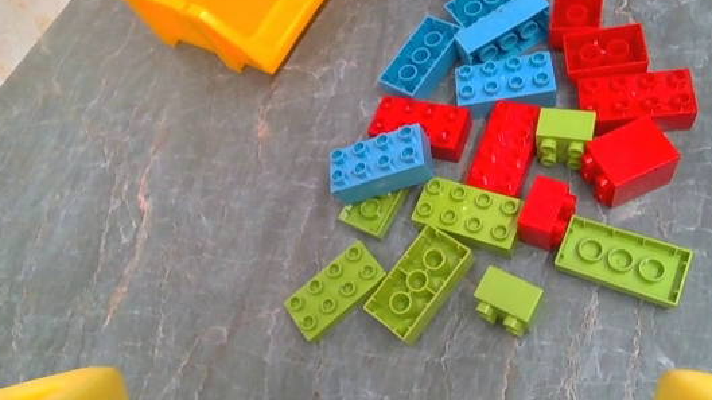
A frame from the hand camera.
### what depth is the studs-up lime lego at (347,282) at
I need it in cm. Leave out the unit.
32.7

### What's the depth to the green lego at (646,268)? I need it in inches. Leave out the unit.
11.2

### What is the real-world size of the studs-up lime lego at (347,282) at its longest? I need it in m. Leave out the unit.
0.062

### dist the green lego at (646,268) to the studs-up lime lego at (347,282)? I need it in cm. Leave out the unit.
17.0

